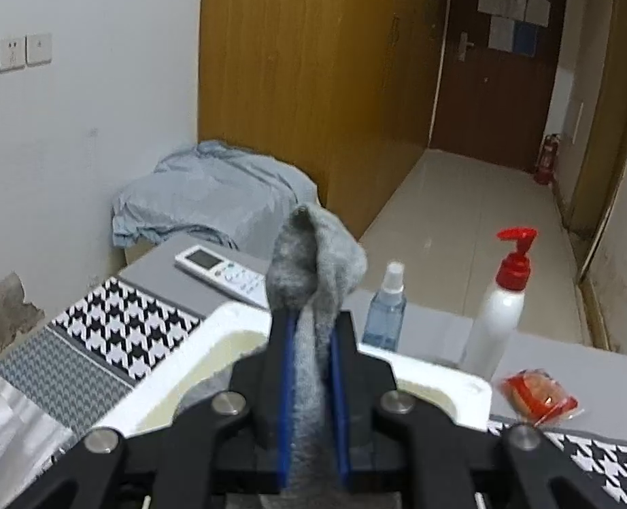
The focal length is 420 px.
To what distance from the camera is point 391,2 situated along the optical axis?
1615 millimetres

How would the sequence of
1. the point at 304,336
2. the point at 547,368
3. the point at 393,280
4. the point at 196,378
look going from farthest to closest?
the point at 547,368 → the point at 393,280 → the point at 196,378 → the point at 304,336

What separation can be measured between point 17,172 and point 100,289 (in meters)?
0.726

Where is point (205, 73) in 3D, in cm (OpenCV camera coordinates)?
(-42.9, -70.7, 149.0)

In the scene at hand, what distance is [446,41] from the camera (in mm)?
3221

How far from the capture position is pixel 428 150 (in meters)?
3.699

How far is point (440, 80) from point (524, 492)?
3.912 m

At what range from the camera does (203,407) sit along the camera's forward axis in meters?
0.080

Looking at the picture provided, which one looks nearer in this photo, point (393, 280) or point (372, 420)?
point (372, 420)

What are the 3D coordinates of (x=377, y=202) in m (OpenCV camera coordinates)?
(0.361, -0.294, 2.336)

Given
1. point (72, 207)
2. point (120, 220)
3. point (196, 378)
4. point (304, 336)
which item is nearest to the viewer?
point (304, 336)

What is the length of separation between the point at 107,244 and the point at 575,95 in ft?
11.161

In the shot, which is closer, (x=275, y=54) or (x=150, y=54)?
(x=150, y=54)

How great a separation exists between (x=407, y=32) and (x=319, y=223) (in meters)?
2.311

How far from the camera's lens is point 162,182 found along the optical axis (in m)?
1.373

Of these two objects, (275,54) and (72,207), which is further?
(275,54)

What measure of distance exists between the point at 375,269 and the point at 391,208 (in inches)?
28.31

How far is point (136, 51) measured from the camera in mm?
1172

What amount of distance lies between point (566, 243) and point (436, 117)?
5.937ft

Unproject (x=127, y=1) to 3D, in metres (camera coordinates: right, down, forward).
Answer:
(-0.593, -0.787, 1.042)

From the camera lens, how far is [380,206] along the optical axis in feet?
8.066

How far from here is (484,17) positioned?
9.768 ft

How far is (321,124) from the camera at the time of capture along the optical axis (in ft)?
4.589
